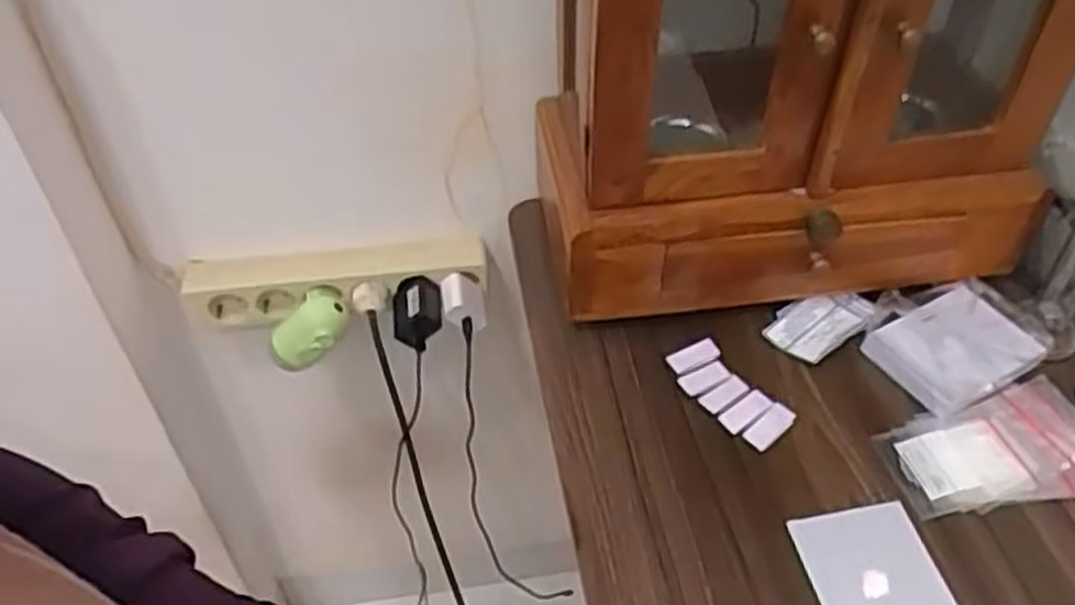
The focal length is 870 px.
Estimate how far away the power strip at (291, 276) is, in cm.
86.2
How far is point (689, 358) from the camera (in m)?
0.698
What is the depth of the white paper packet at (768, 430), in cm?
65.0
